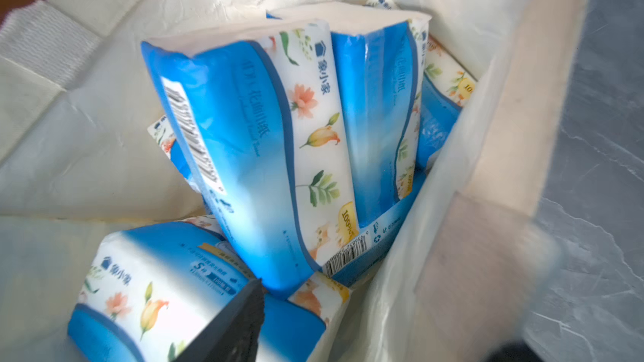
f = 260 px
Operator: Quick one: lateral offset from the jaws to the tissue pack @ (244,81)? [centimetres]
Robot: That's 4.5 cm to the left.
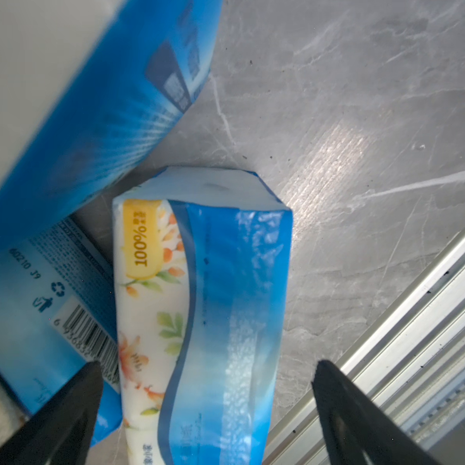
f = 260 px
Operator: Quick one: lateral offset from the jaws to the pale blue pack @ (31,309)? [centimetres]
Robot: That's 7.4 cm to the left.
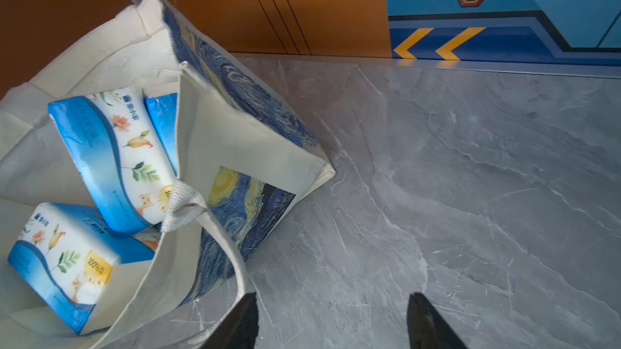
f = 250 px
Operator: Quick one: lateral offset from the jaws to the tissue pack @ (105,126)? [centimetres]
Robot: That's 21.6 cm to the left.
